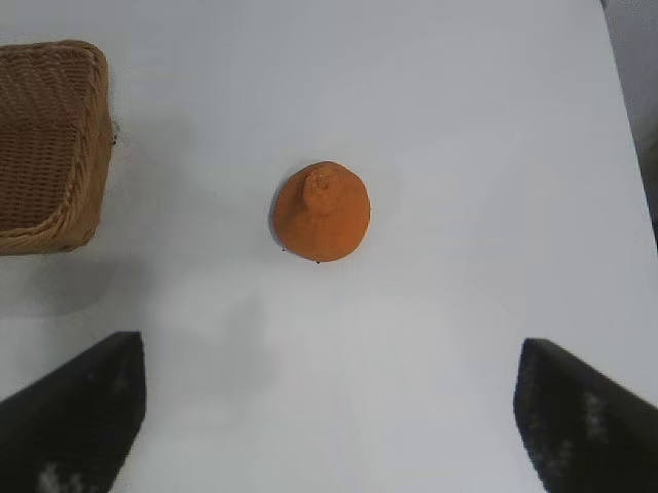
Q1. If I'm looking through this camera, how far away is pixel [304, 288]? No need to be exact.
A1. 40 centimetres

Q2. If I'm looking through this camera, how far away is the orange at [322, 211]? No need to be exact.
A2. 37 centimetres

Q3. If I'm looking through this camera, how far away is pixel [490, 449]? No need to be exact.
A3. 37 centimetres

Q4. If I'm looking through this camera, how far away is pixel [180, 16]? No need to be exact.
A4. 47 centimetres

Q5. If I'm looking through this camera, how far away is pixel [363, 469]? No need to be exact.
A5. 37 centimetres

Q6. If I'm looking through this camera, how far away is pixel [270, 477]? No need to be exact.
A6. 37 centimetres

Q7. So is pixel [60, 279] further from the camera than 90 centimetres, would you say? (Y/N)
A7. N

